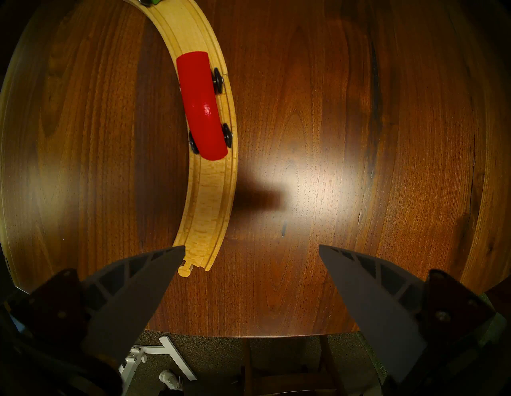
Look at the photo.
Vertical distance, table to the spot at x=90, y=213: 0.0 cm
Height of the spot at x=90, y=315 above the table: 13.0 cm
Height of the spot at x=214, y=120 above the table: 4.0 cm
